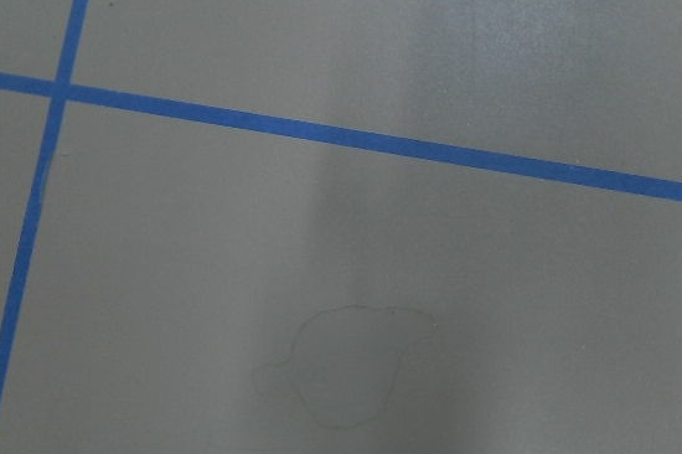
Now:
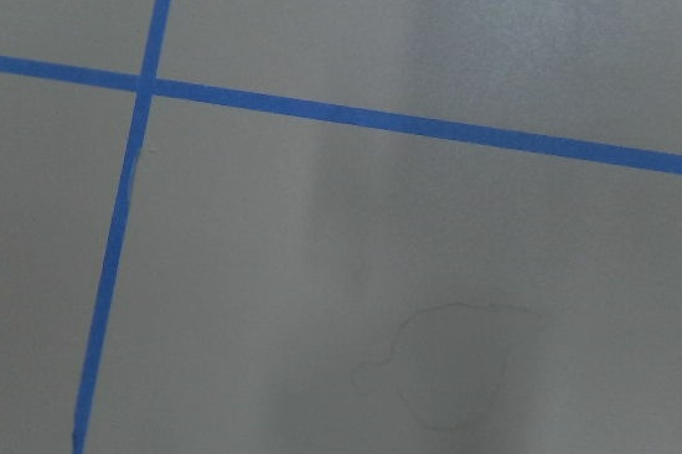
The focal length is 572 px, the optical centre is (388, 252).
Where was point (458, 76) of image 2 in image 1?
[360, 86]
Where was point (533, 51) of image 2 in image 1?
[431, 64]
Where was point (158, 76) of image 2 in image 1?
[72, 82]
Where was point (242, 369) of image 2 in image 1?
[148, 369]
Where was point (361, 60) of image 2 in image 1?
[268, 69]
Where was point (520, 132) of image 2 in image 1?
[418, 141]
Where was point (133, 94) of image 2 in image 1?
[47, 100]
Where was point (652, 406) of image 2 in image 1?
[540, 405]
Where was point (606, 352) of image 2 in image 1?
[498, 353]
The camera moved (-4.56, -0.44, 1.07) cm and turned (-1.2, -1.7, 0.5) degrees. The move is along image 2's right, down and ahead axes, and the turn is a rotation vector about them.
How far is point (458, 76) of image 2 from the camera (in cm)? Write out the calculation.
Match in image 1: (360, 86)
Lens distortion: small
Without the rotation = (360, 86) rotated by (1.2, 1.7, -0.5) degrees = (375, 73)
Parallax in x = 375 - 458 = -83 px
Pixels from centre = 375 - 388 = -13 px
Depth = (focal length * move right - pixels from centre * move ahead) / parallax = (572 * (-4.56) - (-13) * 1.07) / (-83) = (-2608.32 - (-13.91)) / (-83) = -2594.41 / (-83) = 31.3 cm
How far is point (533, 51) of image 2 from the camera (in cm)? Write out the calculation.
Match in image 1: (431, 64)
Lens distortion: small
Without the rotation = (431, 64) rotated by (1.2, 1.7, -0.5) degrees = (447, 50)
Parallax in x = 447 - 533 = -86 px
Pixels from centre = 447 - 388 = 59 px
Depth = (focal length * move right - pixels from centre * move ahead) / parallax = (572 * (-4.56) - 59 * 1.07) / (-86) = (-2608.32 - 63.13) / (-86) = -2671.45 / (-86) = 31.1 cm
